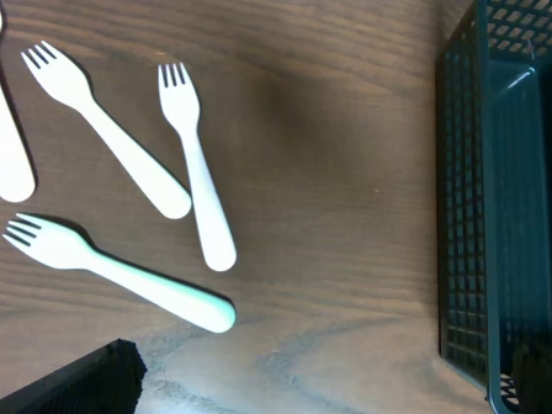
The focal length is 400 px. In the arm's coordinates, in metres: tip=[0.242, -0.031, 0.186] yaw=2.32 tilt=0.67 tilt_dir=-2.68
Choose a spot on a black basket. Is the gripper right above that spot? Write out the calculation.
Black basket: pixel (551, 265)
Where the gripper would land: (261, 318)
Gap right in the picture ≈ 0.235 m
Gap up in the picture ≈ 0.043 m
Picture right, in the arm's axes = (cos(yaw), sin(yaw)) = (cos(2.32), sin(2.32)) = (-0.681, 0.732)
Picture up, in the arm's axes = (-sin(yaw), cos(yaw)) = (-0.732, -0.681)
Move = gap right * picture right + gap up * picture up = 0.235 * (-0.681, 0.732) + 0.043 * (-0.732, -0.681) = (-0.192, 0.143) m
Goal = tip + move = (0.242, -0.031) + (-0.192, 0.143) = (0.050, 0.112) m
Distance to move = sqrt((-0.192)^2 + 0.143^2) = 0.239 m
Lined up (within 0.02 m)? 0.239 >= 0.02, so no
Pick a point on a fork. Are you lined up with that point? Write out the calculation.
Fork: pixel (58, 74)
Where the gripper would land: (261, 318)
Gap right in the picture ≈ -0.146 m
Gap up in the picture ≈ 0.163 m
Picture right, in the arm's axes = (cos(yaw), sin(yaw)) = (cos(2.32), sin(2.32)) = (-0.681, 0.732)
Picture up, in the arm's axes = (-sin(yaw), cos(yaw)) = (-0.732, -0.681)
Move = gap right * picture right + gap up * picture up = -0.146 * (-0.681, 0.732) + 0.163 * (-0.732, -0.681) = (-0.020, -0.218) m
Goal = tip + move = (0.242, -0.031) + (-0.020, -0.218) = (0.222, -0.249) m
Distance to move = sqrt((-0.020)^2 + (-0.218)^2) = 0.219 m
Lined up (within 0.02 m)? 0.219 >= 0.02, so no
